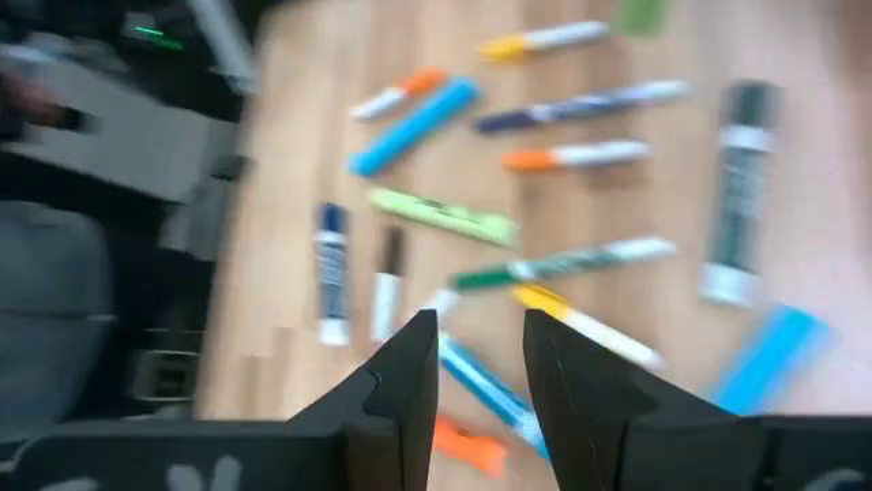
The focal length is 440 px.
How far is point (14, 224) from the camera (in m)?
0.563
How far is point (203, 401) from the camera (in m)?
0.416
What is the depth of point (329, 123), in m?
0.420
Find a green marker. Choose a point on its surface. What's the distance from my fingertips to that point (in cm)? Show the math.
Where the fingertips would meet: pixel (480, 323), depth ≈ 10.9 cm
Green marker: pixel (646, 247), depth ≈ 24.9 cm
Ahead = object depth − fingertip depth = 24.9 − 10.9 = 14.0 cm
Right of the fingertips ≈ 10.7 cm
Down from the fingertips ≈ -1.9 cm
Total distance = √(ahead² + right² + down²) = √(14.0² + 10.7² + (-1.9)²) = 17.7 cm
